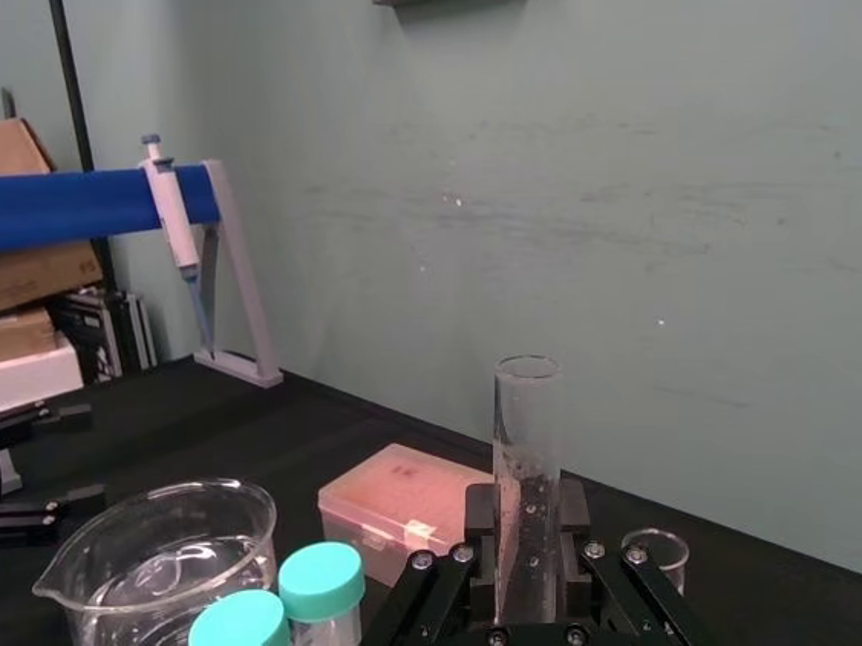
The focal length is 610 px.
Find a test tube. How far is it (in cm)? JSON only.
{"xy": [320, 580], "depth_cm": 24.3}
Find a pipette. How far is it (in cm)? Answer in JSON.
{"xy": [164, 185], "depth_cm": 64.4}
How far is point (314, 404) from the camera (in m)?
0.688
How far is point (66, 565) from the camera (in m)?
0.267
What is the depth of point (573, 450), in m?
0.894
